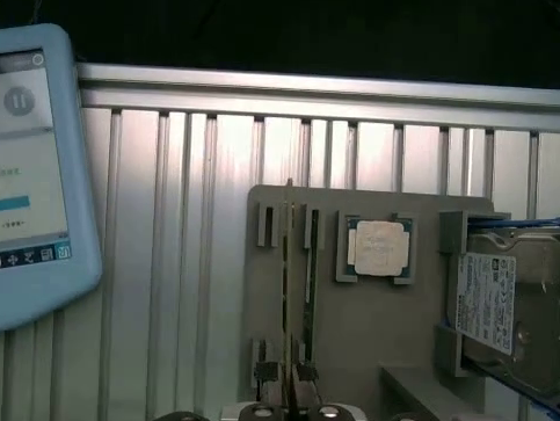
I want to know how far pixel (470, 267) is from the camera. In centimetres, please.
Approx. 34.8 centimetres
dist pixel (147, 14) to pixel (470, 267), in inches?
Approx. 44.1 inches
